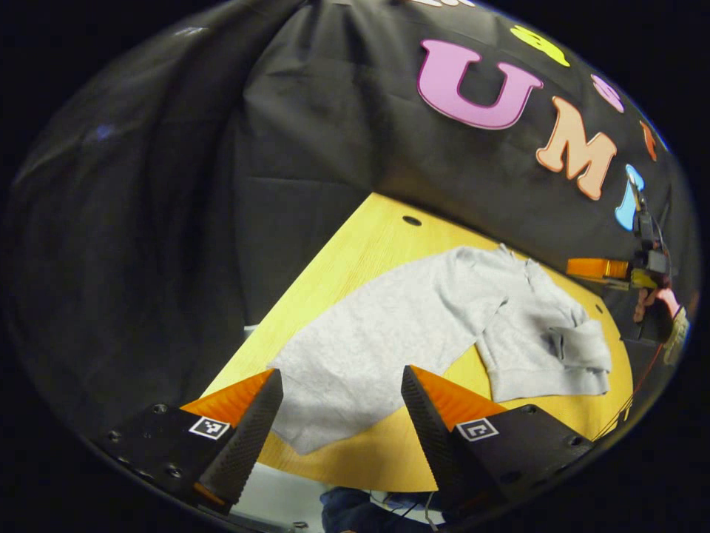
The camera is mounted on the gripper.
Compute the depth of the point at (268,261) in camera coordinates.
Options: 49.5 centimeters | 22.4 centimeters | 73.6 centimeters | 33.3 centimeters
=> 73.6 centimeters
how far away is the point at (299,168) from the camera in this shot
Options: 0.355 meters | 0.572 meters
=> 0.572 meters
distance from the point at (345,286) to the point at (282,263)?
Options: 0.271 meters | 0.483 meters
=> 0.483 meters
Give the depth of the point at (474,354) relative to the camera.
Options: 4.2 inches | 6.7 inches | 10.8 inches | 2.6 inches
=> 10.8 inches
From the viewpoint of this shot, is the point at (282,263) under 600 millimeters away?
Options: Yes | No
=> No
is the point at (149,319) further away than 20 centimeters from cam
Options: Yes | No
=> Yes
